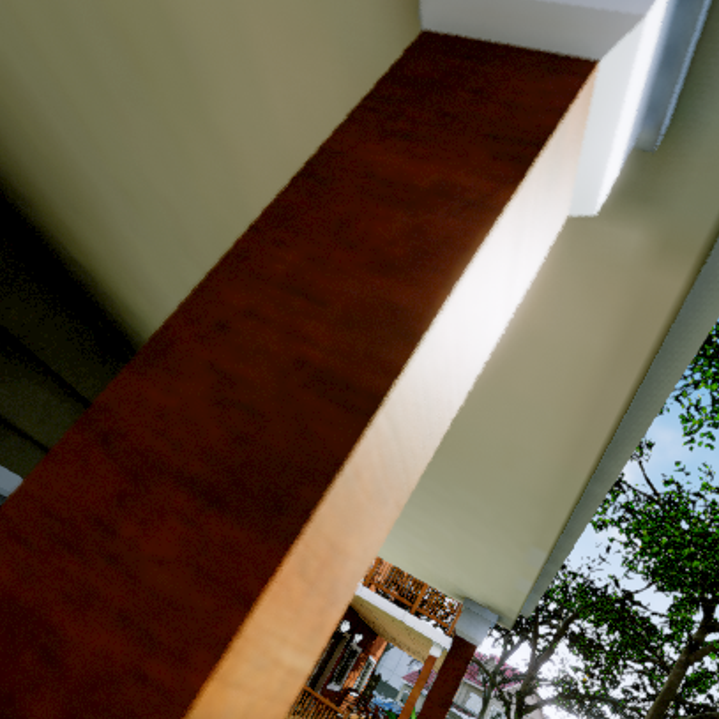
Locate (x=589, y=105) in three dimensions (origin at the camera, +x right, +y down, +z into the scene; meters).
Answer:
(0.16, -0.17, 0.39)

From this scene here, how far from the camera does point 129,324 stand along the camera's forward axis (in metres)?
2.27

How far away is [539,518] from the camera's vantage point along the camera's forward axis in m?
1.58

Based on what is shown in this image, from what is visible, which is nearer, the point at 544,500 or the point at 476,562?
the point at 544,500

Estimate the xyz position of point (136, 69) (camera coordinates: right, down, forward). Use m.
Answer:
(-0.37, -0.48, 0.97)

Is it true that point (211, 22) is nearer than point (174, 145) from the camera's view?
Yes

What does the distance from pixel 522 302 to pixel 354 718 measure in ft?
39.5

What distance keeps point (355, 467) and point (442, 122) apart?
228mm

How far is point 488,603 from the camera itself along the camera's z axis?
2.91 metres

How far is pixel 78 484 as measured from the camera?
0.83ft

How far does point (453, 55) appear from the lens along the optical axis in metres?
0.40

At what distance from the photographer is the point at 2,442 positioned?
2219mm

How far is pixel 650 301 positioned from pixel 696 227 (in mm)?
139

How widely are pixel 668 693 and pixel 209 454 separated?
22335 millimetres

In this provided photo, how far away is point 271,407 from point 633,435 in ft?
3.85

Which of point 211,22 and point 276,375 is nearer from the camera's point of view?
point 276,375

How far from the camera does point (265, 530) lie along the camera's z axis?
0.75 ft

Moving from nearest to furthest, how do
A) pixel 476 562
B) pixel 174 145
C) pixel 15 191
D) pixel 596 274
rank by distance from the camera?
pixel 596 274
pixel 174 145
pixel 15 191
pixel 476 562

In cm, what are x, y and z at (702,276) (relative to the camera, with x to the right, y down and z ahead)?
(51, -12, 82)

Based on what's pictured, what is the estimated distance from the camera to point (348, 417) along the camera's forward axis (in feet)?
0.83

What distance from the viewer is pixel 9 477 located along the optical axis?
2.29 m

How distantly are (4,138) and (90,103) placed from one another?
528mm

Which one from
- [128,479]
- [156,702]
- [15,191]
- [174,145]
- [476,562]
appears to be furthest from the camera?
[476,562]
